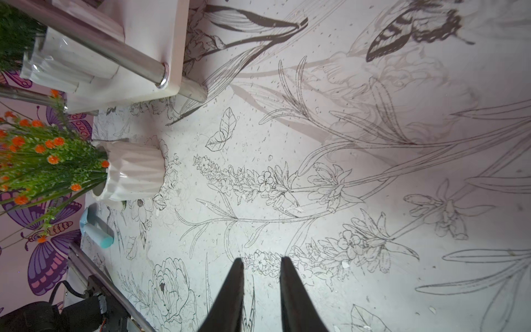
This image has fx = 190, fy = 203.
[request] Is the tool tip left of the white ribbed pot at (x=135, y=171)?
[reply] No.
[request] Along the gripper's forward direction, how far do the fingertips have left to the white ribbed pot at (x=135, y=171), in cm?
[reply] 19.1
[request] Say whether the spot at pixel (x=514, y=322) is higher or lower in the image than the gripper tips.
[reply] Lower.
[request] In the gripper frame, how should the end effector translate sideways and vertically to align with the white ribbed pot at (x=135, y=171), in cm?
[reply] left 19.7 and down 5.3
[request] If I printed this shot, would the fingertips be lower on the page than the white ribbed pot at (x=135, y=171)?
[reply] Yes.
